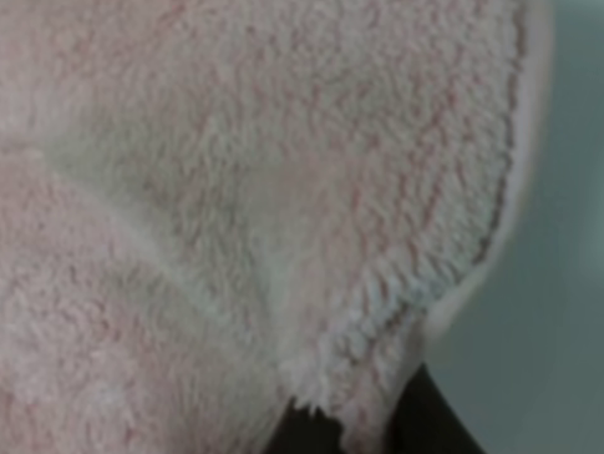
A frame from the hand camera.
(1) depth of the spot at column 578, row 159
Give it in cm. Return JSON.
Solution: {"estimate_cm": 17.5}
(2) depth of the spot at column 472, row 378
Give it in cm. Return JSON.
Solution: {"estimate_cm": 18.4}
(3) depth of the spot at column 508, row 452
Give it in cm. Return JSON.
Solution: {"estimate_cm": 18.8}
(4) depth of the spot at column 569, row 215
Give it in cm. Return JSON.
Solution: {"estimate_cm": 17.7}
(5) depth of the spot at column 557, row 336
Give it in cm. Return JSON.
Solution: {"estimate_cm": 18.3}
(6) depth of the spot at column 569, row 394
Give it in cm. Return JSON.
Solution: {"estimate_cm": 18.6}
